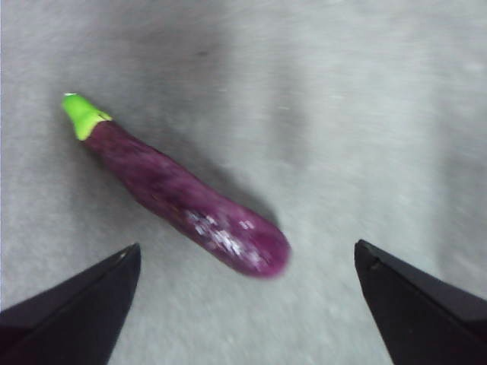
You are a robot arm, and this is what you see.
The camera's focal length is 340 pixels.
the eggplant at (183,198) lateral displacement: Left: 3.9 cm
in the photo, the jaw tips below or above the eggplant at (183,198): Below
